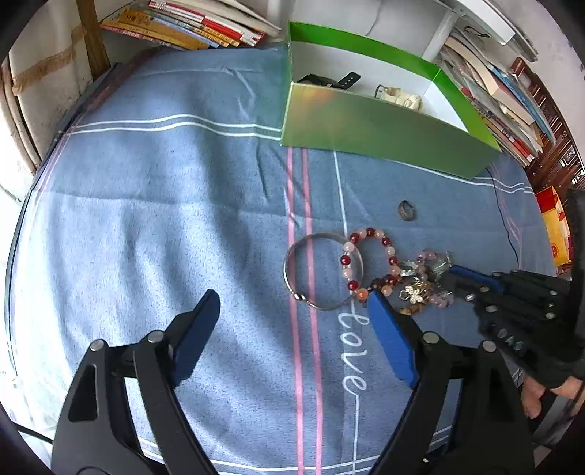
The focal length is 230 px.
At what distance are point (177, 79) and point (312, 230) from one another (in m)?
0.279

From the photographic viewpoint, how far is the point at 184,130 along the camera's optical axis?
193 millimetres

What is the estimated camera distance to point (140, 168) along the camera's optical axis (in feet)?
0.575

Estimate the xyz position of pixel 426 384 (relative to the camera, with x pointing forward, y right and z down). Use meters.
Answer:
(0.046, 0.039, 0.045)

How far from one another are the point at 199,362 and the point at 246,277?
72 mm

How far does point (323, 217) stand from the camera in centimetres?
18.4

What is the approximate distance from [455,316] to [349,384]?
0.125 m

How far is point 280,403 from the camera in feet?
0.407

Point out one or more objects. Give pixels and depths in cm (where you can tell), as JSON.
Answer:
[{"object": "blue cloth", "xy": [164, 219], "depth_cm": 16.2}, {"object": "black watch", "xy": [323, 79], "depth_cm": 21.4}, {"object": "silver bangle", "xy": [321, 272]}, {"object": "pale bracelet", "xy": [400, 98]}]

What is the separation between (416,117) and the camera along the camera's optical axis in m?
0.159

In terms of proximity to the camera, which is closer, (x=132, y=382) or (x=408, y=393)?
(x=132, y=382)

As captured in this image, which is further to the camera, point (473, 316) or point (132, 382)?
point (473, 316)

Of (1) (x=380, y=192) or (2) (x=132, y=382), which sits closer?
(2) (x=132, y=382)

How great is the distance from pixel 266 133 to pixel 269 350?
7.64 inches

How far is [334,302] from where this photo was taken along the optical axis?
15.9cm

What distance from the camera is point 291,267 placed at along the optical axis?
165mm

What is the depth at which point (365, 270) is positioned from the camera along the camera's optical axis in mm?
172

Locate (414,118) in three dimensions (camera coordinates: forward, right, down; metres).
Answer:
(0.160, 0.109, -0.102)
